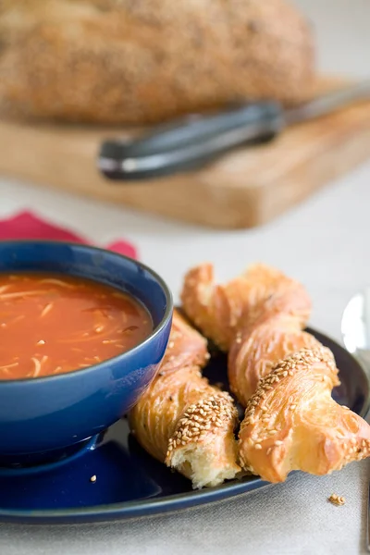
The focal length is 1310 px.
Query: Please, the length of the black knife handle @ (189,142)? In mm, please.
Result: approximately 132 millimeters
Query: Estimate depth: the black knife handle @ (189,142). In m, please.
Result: approximately 0.909 meters
